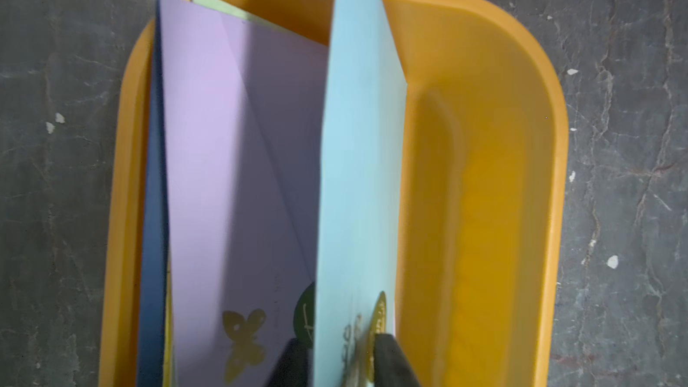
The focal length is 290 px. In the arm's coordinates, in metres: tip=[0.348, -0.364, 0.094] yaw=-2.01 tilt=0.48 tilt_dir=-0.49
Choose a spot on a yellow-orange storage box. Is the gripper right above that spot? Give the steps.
Yellow-orange storage box: pixel (487, 166)
Going straight down, the gripper lands at: (336, 283)
Error right in the picture: about 0.074 m
Error up in the picture: about 0.062 m
Picture right, in the arm's axes = (cos(yaw), sin(yaw)) = (cos(-2.01), sin(-2.01)) = (-0.425, -0.905)
Picture up, in the arm's axes = (-sin(yaw), cos(yaw)) = (0.905, -0.425)
Move = error right * picture right + error up * picture up = 0.074 * (-0.425, -0.905) + 0.062 * (0.905, -0.425) = (0.025, -0.093) m
New position = tip + move = (0.348, -0.364) + (0.025, -0.093) = (0.373, -0.457) m
Length of the move = sqrt(0.025^2 + (-0.093)^2) = 0.096 m
Lined up (within 0.02 m)? 0.096 >= 0.02, so no
